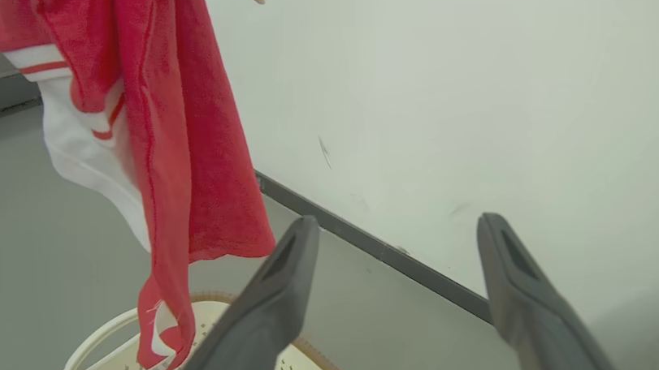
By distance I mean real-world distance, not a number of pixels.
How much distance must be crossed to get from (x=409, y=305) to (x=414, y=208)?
190 mm

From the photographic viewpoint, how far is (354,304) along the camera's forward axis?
67.8 centimetres

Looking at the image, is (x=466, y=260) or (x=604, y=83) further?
(x=466, y=260)

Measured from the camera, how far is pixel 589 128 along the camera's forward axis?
42.0 cm

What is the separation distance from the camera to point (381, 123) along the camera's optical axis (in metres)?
0.596

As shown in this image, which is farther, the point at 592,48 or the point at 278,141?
the point at 278,141

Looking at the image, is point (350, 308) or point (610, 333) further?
point (350, 308)

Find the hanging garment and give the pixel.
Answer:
[173, 125]

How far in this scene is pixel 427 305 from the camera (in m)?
0.694

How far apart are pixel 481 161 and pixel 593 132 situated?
0.452 ft

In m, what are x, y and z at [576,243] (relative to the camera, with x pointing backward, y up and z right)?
(-0.474, -0.074, 0.317)

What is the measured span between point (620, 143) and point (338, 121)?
1.280 feet

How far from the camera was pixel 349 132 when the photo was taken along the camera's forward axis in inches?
25.13

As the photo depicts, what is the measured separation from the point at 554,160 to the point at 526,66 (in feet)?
0.383

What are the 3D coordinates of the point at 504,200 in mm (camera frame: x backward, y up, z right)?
(-517, -21, 237)

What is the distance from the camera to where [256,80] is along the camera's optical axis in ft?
2.383

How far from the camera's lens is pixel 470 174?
535 mm

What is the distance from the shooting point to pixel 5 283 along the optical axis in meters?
0.614
